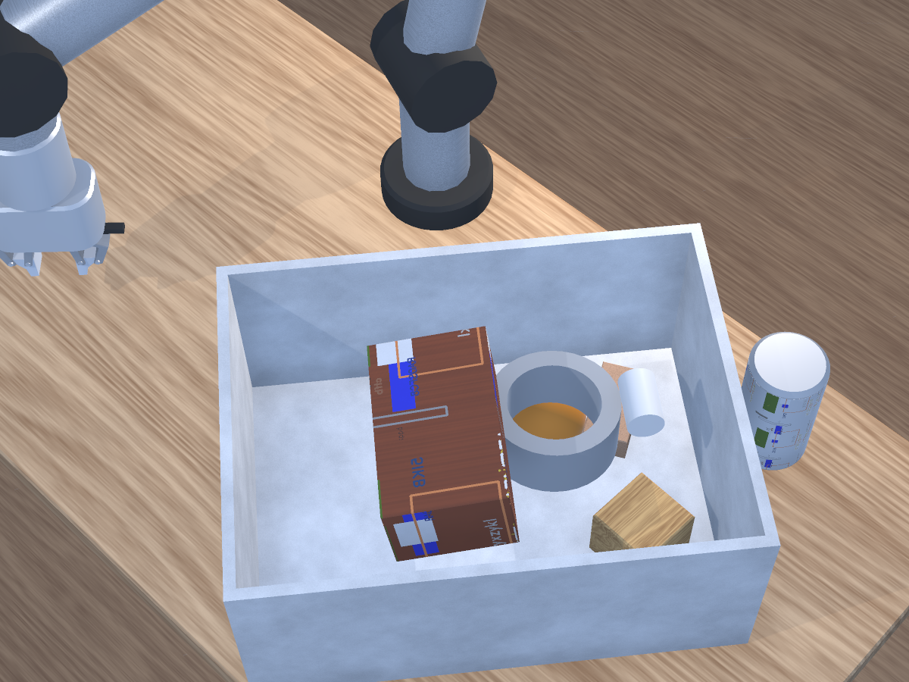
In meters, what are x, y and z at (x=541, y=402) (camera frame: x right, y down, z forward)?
(0.073, 0.051, 1.311)

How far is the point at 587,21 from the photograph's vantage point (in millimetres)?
2581

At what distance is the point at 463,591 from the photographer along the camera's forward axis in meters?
1.134

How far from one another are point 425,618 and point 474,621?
0.039 metres

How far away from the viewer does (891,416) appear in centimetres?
213.6

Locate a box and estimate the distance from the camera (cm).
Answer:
[440,445], 115.3 cm

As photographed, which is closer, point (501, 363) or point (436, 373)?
point (436, 373)

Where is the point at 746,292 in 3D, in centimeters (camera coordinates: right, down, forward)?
(42.1, -6.9, 225.9)

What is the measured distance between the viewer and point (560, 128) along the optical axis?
8.027 feet

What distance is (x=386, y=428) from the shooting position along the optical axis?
3.835ft

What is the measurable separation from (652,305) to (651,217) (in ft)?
3.253

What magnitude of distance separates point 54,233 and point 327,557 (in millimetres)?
354

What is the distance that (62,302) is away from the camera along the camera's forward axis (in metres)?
1.471

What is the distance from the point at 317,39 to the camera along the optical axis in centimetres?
166.6

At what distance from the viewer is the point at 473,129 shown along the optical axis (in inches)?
96.36

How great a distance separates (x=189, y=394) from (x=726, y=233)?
1.133 metres

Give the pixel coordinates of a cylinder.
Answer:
(641, 402)

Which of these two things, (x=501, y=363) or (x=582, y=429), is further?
(x=501, y=363)

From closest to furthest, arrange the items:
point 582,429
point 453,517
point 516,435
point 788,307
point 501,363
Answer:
1. point 453,517
2. point 516,435
3. point 582,429
4. point 501,363
5. point 788,307
